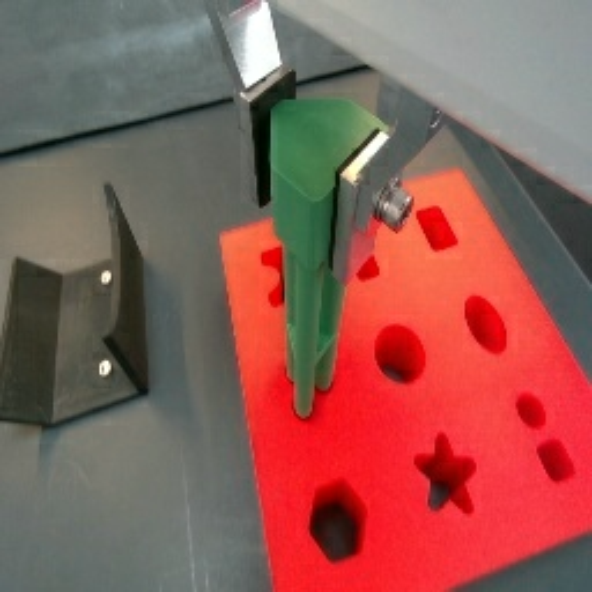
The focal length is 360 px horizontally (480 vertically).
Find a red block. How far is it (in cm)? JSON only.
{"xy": [449, 445], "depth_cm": 22.7}
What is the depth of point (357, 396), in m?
0.242
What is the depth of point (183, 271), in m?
0.356
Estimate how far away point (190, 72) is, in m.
0.460
